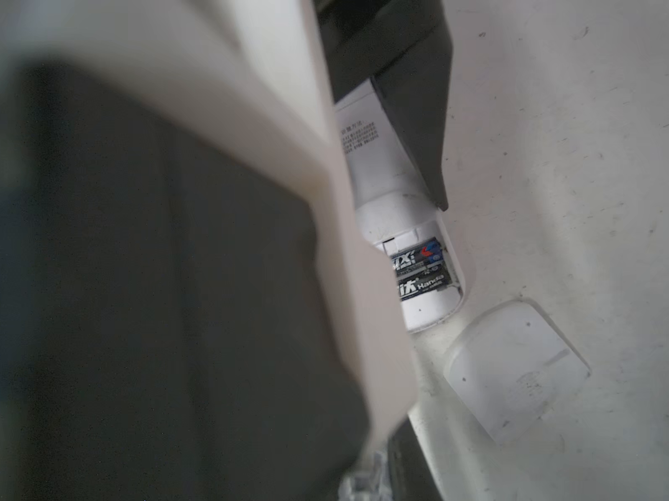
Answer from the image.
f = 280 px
Check: the point at x=513, y=329 nearer than 29 cm to camera? Write 1 for yes and 0 for no.

1

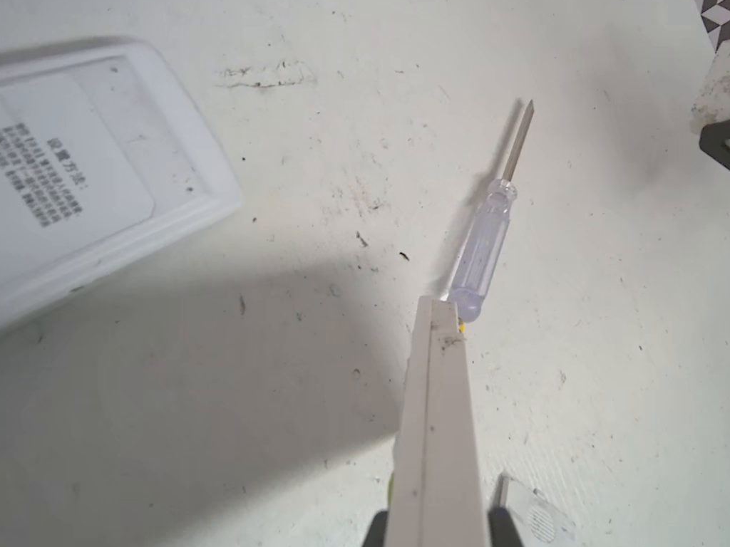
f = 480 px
Check: the point at x=340, y=106 nearer than 40 cm to camera? Write 1 for yes and 0 for no.

1

